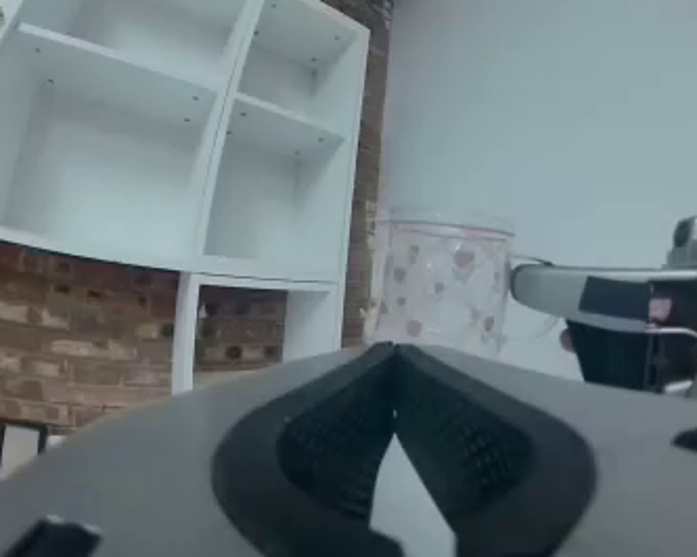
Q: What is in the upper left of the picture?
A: It is a white shelving unit with open compartments.
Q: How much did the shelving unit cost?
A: Can't tell from the photo.
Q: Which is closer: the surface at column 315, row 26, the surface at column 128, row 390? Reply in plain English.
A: Depth-wise, of the surface at column 315, row 26 and the surface at column 128, row 390, the nearer is the surface at column 315, row 26.
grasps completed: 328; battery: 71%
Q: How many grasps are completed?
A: 328 grasps.
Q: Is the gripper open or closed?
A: The gripper looks closed, with its fingertips together.
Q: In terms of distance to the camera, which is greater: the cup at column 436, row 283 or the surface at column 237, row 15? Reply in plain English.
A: Given the cup at column 436, row 283 and the surface at column 237, row 15, the farther one from the lens is the surface at column 237, row 15.
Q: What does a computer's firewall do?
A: It filters network traffic to block unwanted connections.
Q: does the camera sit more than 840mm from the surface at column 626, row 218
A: no
